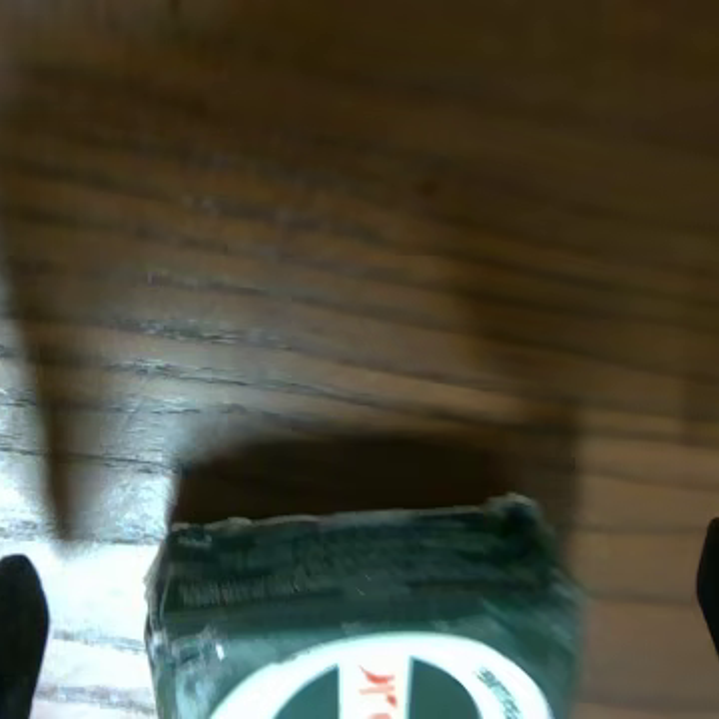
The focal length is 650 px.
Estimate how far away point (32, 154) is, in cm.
8.1
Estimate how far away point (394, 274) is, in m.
0.094
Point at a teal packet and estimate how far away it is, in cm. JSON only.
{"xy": [362, 616], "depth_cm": 8.7}
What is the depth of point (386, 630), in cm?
8.7
